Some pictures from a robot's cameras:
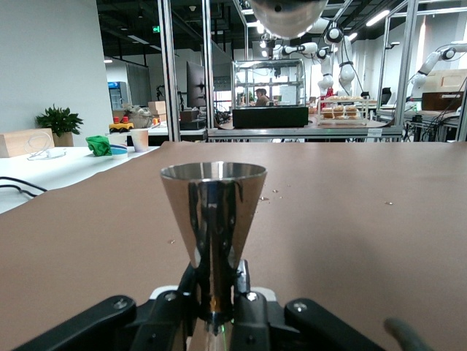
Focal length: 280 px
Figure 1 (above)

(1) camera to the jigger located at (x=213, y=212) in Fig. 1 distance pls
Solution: 106 millimetres from the camera.
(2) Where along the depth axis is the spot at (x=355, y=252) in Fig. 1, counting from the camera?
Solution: About 340 millimetres from the camera.
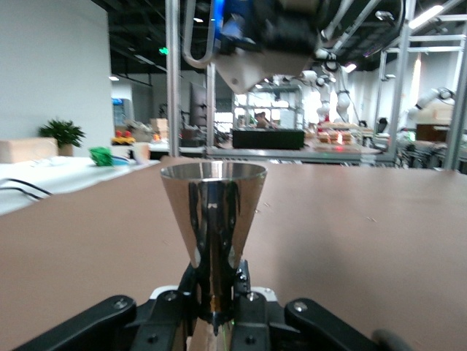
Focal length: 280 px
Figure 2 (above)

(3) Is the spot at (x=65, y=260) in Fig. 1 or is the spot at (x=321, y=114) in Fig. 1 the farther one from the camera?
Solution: The farther one is the spot at (x=321, y=114) in Fig. 1.
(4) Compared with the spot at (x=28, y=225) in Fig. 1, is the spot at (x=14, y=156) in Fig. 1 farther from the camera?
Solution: yes
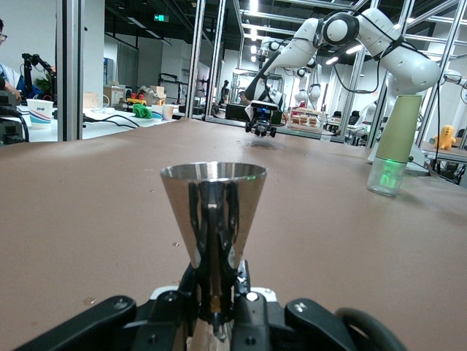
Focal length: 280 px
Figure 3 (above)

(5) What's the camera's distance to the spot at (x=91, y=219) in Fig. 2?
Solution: 500 millimetres, roughly.
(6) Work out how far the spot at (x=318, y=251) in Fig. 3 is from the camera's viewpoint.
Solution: Somewhere near 355 millimetres.
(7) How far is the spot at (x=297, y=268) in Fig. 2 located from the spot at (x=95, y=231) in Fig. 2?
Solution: Looks like 313 millimetres.
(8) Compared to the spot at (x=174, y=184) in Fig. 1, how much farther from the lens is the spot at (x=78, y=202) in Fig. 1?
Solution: 439 millimetres, approximately.
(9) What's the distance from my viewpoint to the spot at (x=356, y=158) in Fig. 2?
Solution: The camera is 1785 millimetres from the spot at (x=356, y=158) in Fig. 2.
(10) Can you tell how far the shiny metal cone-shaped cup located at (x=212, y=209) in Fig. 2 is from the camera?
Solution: It's roughly 106 millimetres from the lens.
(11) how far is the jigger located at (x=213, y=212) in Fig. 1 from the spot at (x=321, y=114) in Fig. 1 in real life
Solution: It's about 2075 millimetres.
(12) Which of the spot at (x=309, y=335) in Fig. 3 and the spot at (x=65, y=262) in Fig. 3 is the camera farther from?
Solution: The spot at (x=65, y=262) in Fig. 3 sits farther back.
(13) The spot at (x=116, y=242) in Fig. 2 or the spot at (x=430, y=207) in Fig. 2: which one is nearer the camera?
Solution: Pretty sure it's the spot at (x=116, y=242) in Fig. 2.
